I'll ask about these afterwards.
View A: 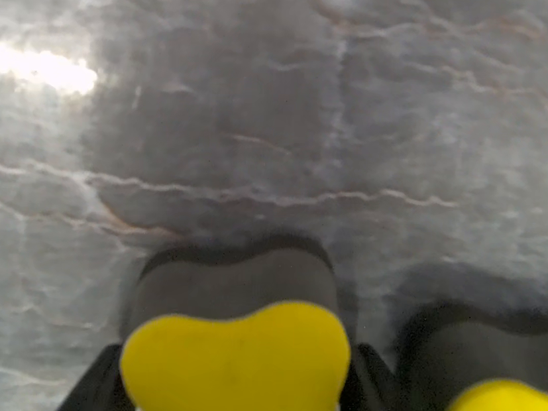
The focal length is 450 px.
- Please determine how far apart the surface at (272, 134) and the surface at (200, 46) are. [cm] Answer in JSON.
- {"result_cm": 2}
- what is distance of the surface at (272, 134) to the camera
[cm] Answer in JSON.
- {"result_cm": 8}
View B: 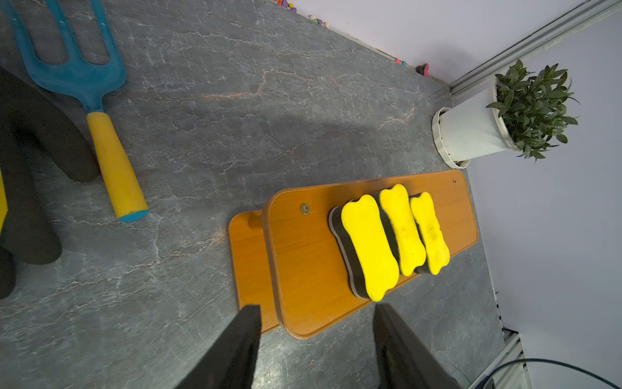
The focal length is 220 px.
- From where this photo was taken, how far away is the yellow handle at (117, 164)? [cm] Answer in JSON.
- {"result_cm": 21}
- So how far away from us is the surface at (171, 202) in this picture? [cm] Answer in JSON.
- {"result_cm": 24}
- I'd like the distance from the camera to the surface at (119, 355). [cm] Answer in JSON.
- {"result_cm": 20}
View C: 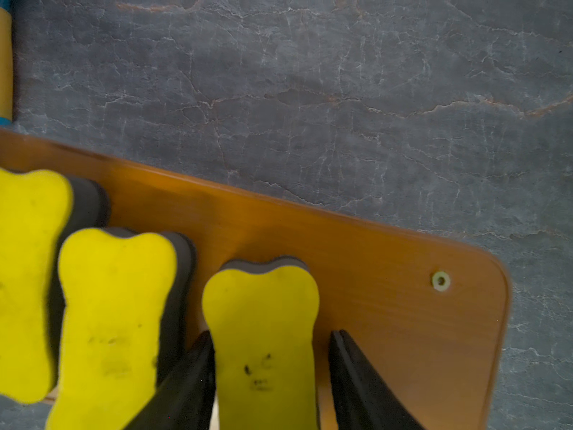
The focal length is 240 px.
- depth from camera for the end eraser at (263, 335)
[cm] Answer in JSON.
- {"result_cm": 8}
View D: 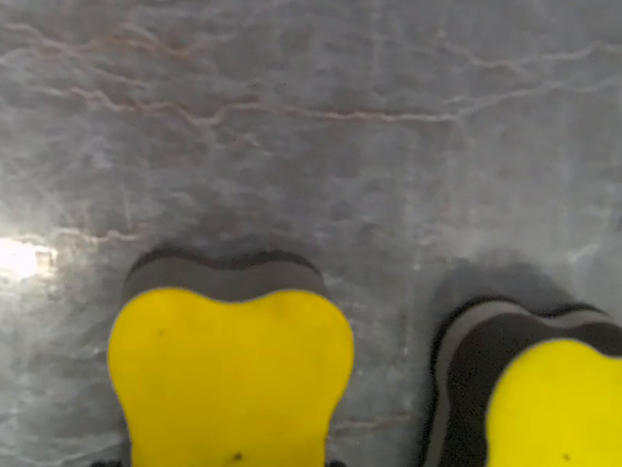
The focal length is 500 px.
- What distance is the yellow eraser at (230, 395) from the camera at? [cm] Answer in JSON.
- {"result_cm": 8}
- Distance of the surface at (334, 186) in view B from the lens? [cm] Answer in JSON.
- {"result_cm": 18}
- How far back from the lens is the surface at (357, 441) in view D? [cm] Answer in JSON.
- {"result_cm": 11}
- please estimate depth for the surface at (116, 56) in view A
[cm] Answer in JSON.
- {"result_cm": 7}
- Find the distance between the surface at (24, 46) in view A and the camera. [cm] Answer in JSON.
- {"result_cm": 6}
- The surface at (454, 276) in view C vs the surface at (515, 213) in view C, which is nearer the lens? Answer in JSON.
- {"result": "surface at (454, 276) in view C"}
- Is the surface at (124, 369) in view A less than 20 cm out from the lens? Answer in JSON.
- {"result": true}
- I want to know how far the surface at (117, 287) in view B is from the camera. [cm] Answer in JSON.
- {"result_cm": 21}
